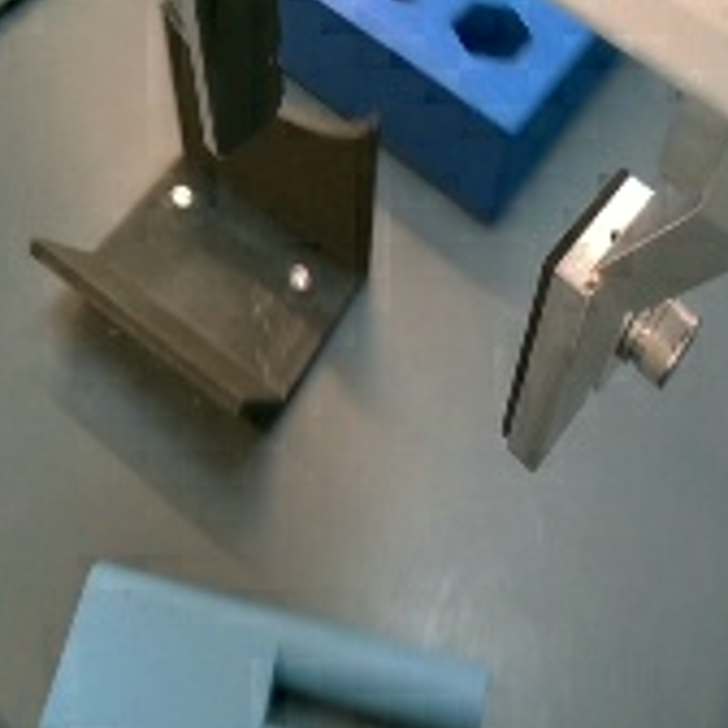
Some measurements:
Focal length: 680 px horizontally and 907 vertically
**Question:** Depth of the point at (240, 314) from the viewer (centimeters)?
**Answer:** From the viewpoint of this photo, the point at (240, 314) is 32.5 cm away.

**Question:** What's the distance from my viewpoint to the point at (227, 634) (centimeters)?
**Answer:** Relative to the camera, the point at (227, 634) sits at a depth of 24.3 cm.

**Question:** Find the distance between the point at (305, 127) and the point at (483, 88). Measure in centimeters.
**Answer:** The direct distance between the point at (305, 127) and the point at (483, 88) works out to 9.5 cm.

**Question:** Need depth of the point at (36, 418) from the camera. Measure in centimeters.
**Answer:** The point at (36, 418) lies at roughly 30.1 cm from the camera.

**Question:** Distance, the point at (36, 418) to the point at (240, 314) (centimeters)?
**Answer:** Measured in 3D, the distance from the point at (36, 418) to the point at (240, 314) is 9.9 cm.

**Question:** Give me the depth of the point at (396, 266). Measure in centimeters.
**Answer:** Seen from the camera, the point at (396, 266) lies at a depth of 35.4 cm.

